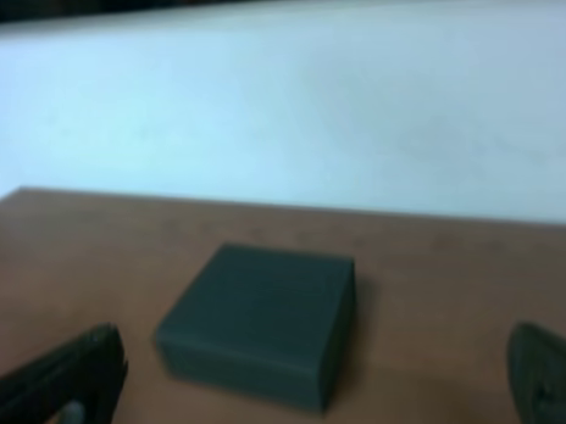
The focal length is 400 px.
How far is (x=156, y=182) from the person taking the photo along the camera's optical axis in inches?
37.59

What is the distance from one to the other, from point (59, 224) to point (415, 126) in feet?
2.451

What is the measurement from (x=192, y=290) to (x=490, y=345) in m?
0.383

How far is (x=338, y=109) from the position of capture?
698mm

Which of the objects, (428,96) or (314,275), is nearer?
(314,275)

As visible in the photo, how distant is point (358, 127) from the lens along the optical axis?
703mm

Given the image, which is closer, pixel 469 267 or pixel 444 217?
pixel 469 267

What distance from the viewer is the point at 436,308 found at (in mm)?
537

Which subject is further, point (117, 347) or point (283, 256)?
point (283, 256)

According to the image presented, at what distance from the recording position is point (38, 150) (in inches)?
41.06

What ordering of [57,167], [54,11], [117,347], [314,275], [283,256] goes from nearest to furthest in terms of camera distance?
[117,347]
[314,275]
[283,256]
[54,11]
[57,167]

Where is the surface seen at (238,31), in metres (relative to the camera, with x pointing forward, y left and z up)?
(0.688, 0.076, 0.315)

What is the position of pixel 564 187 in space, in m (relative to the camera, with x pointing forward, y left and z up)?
(0.627, -0.471, 0.042)

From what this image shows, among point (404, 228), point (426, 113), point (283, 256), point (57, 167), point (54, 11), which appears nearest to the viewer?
point (283, 256)

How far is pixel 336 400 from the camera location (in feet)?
1.473

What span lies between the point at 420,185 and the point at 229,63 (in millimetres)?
416

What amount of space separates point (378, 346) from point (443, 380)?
0.086 m

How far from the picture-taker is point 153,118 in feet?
2.821

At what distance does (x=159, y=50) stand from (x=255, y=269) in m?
0.493

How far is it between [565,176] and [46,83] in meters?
1.060

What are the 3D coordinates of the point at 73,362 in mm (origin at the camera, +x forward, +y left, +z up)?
(77, 39, -28)

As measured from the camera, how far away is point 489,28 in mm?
549

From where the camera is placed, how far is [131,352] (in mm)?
548
